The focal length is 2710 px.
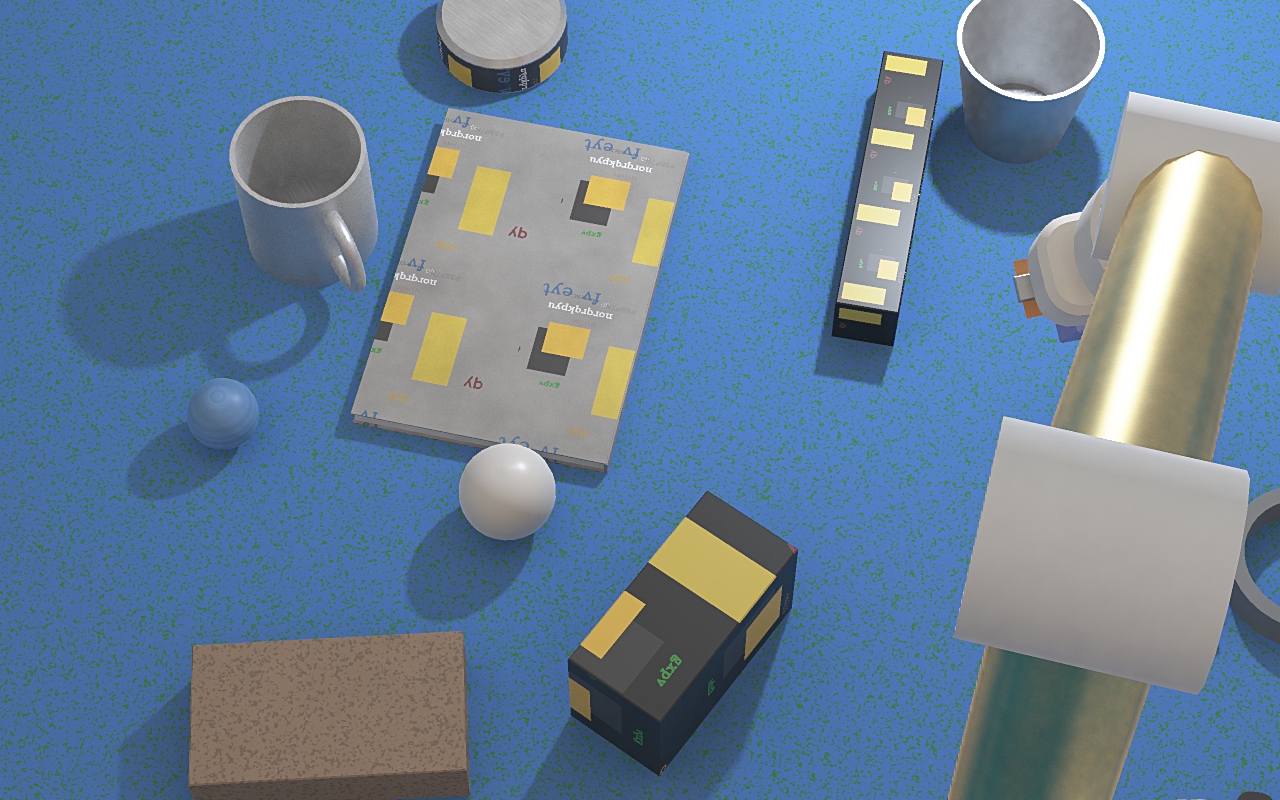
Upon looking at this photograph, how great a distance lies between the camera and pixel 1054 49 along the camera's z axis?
172.5 cm

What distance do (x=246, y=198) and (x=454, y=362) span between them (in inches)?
6.26

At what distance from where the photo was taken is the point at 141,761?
1529 mm

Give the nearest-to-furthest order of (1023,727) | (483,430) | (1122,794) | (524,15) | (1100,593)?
(1100,593) < (1023,727) < (1122,794) < (483,430) < (524,15)

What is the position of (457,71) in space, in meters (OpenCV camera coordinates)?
(-0.118, -0.213, 1.752)

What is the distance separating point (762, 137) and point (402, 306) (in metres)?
0.263

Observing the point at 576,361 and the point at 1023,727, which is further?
the point at 576,361

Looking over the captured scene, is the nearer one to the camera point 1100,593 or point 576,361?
point 1100,593

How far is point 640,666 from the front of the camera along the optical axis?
1.473 metres

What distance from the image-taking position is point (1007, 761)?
0.904 metres

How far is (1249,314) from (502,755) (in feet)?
1.776

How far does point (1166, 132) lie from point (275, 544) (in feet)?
2.242

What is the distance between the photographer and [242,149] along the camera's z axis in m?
1.650

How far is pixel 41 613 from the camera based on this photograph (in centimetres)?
157.5

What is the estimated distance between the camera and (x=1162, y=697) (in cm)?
154.8

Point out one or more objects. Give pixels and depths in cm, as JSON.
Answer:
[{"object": "can", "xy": [502, 42], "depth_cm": 173.7}, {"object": "ball", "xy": [222, 413], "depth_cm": 159.5}]

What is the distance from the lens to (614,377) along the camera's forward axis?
1.639 metres

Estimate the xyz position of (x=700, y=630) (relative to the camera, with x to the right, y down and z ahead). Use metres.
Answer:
(0.033, 0.126, 1.483)
